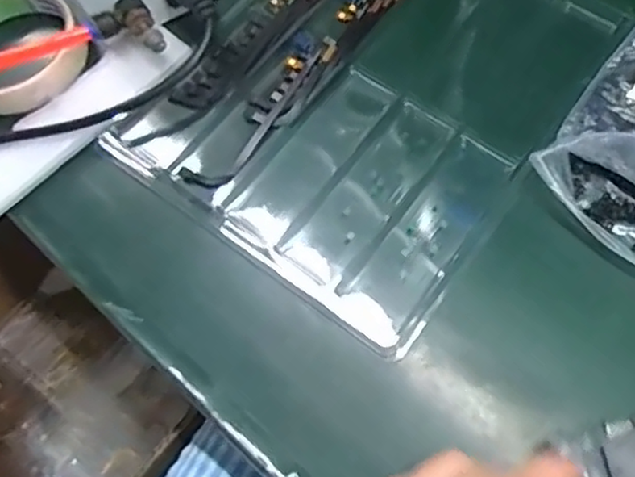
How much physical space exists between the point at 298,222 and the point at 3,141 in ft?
0.603

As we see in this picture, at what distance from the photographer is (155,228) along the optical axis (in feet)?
1.226

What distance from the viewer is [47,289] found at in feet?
3.121

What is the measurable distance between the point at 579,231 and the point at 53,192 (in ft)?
0.995

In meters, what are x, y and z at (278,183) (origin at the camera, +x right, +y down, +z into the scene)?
(-0.021, -0.032, 0.377)

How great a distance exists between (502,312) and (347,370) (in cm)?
8.6

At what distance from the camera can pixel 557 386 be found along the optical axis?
0.319 meters

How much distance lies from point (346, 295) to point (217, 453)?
0.181 meters

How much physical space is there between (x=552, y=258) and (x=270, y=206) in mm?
160

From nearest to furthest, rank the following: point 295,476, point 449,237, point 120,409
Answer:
point 295,476 < point 449,237 < point 120,409

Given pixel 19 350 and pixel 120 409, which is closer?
pixel 120 409

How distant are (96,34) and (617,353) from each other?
0.345 m

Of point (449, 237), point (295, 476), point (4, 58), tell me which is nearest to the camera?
point (295, 476)

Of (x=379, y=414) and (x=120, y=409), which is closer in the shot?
(x=379, y=414)

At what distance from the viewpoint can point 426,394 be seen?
322 millimetres

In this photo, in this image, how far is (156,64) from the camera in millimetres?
414

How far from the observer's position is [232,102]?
1.308ft

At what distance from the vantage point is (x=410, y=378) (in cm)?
32.5

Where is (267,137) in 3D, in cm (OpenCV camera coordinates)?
(-2.8, -6.0, 38.9)

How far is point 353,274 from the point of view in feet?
1.141

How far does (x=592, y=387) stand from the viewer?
0.317m

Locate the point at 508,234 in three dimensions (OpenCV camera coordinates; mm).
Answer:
(106, -2, 345)

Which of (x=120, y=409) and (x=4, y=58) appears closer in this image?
(x=4, y=58)
